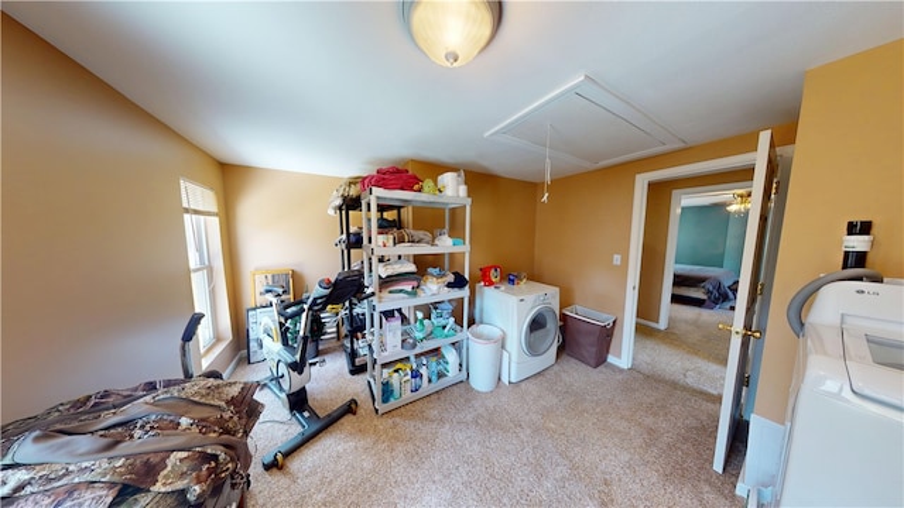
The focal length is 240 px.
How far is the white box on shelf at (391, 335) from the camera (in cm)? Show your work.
Endpoints: (394, 312), (395, 351)
Real span ≈ 31.4 cm
Apparent span = √((395 - 394)² + (351 - 312)²) = 39 px
Depth = focal length · real span / apparent span = 240 · 31.4 / 39 = 193.2 cm
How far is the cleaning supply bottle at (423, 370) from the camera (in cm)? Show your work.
Endpoints: (423, 357), (425, 388)
Real span ≈ 27.3 cm
Apparent span = √((425 - 423)² + (388 - 357)²) = 31 px
Depth = focal length · real span / apparent span = 240 · 27.3 / 31 = 211.4 cm
